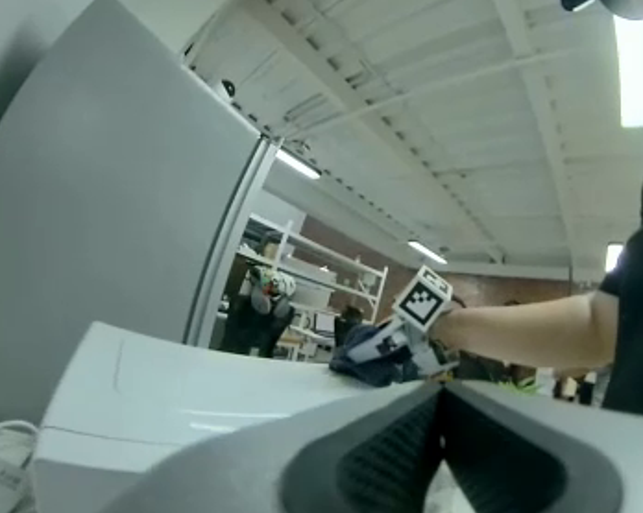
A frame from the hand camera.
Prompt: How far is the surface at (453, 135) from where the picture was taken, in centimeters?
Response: 224.6 cm or so.

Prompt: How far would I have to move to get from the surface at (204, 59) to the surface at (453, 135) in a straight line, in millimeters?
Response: Just about 2576 mm.

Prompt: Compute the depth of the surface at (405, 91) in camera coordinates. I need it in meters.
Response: Roughly 2.008 m.

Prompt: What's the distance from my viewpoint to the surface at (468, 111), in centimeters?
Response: It's roughly 190.0 cm from the lens.

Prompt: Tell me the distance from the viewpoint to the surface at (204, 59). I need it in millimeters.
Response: The depth is 2528 mm.

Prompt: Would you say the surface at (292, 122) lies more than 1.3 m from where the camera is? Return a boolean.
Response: true

